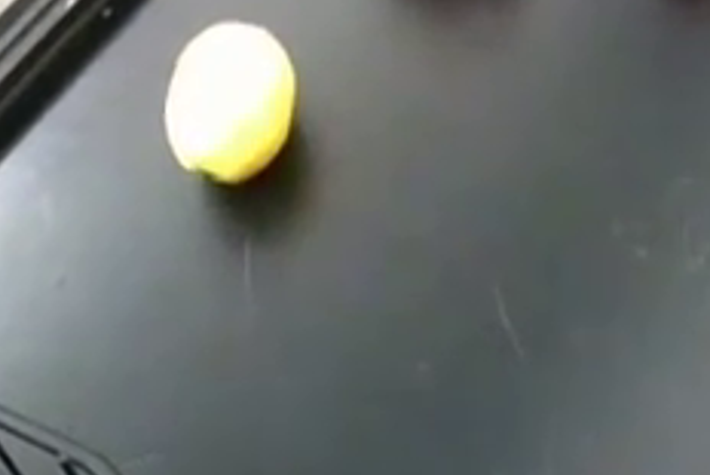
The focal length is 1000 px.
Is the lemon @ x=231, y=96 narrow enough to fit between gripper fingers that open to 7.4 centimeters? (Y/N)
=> Y.
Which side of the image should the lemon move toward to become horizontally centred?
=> Right.
